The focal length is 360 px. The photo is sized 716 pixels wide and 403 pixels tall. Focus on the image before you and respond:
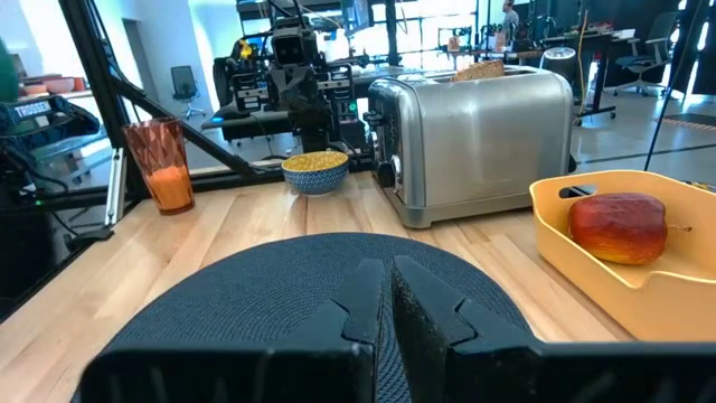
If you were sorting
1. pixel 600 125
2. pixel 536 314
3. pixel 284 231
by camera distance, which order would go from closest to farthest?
1. pixel 536 314
2. pixel 284 231
3. pixel 600 125

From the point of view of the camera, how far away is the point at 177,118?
67.2cm

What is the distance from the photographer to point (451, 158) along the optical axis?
0.464m

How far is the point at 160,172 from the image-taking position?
0.612m

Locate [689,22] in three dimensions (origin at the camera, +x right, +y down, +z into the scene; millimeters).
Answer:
(3860, -2090, 4175)

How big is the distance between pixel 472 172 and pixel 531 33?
477.8cm

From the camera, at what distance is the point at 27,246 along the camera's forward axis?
591mm

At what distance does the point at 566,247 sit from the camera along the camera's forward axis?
0.346 metres

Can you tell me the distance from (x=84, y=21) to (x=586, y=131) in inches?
176.14

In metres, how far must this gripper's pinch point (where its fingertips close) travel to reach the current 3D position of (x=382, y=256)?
0.331

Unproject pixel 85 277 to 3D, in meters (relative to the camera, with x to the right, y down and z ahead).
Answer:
(-0.350, 0.095, 0.467)

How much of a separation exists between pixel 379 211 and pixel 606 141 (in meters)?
3.867

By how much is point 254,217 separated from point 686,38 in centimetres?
574.1

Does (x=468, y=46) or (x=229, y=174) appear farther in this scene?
(x=468, y=46)

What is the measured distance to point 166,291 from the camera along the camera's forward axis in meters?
0.411

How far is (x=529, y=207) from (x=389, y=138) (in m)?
0.225

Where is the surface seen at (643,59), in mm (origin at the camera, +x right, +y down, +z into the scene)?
(3564, -1781, 4447)

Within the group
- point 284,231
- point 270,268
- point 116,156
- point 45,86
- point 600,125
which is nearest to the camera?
point 270,268

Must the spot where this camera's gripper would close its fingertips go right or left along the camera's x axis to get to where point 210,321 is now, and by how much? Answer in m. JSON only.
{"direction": "left", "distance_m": 0.153}

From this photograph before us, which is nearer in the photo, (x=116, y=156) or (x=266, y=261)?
(x=266, y=261)

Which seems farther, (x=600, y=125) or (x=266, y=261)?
(x=600, y=125)

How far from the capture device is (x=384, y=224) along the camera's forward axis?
0.524m

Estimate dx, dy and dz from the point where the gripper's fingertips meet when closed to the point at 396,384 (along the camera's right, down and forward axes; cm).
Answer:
(2.0, 11.6, 16.0)

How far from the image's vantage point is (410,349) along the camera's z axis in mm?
94

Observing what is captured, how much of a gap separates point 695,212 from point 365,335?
435mm

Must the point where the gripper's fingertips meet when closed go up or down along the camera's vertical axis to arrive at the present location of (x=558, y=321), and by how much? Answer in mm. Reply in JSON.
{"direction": "down", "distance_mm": 85}

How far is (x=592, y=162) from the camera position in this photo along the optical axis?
3050mm
